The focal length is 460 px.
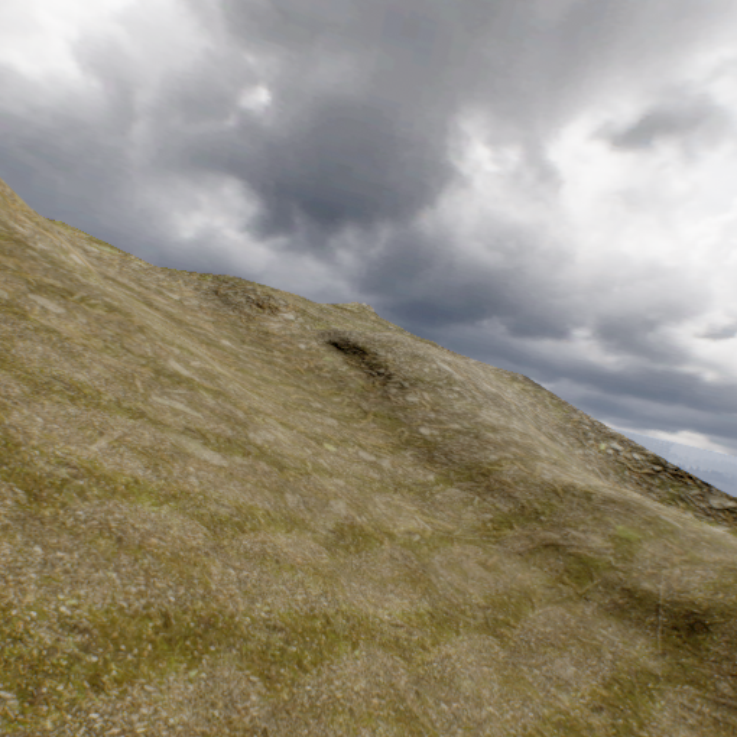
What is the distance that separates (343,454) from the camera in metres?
17.6

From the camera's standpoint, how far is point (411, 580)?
11.4m

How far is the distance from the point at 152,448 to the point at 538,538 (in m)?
12.5

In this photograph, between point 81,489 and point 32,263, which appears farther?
point 32,263

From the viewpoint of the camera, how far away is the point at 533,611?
11.7 metres

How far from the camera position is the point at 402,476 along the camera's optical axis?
18149 mm

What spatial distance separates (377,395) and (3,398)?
19.0m

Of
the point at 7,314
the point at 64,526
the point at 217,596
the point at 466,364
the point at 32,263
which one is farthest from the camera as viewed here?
the point at 466,364

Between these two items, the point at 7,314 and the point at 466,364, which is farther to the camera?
the point at 466,364

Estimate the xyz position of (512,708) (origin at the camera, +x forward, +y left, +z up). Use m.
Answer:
(8.32, -2.70, -6.42)

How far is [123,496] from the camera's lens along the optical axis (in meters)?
8.23

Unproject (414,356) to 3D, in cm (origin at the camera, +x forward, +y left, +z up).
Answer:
(3280, -321, 72)

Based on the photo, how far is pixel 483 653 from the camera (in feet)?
31.6

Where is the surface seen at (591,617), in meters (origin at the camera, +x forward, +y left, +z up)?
(11.98, -5.95, -6.68)

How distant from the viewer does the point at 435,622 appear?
1013cm

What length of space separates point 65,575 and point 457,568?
32.1 feet

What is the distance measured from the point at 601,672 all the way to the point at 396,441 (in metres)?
12.4

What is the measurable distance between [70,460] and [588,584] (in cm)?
1394

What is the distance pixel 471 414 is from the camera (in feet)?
87.5

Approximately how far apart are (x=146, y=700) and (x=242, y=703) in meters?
1.32

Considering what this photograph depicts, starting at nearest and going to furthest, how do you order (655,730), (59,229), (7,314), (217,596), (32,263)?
(217,596)
(655,730)
(7,314)
(32,263)
(59,229)

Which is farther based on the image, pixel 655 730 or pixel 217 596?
pixel 655 730

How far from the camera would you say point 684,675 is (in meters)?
10.0
